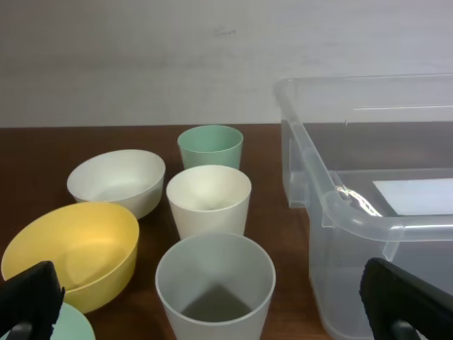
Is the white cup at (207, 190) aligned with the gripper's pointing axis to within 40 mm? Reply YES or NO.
NO
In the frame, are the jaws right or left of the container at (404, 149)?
left
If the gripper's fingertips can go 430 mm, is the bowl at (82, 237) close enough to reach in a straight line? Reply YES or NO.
YES
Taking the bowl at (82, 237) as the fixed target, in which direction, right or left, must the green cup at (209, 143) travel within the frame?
left
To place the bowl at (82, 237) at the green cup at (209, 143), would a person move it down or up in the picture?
up
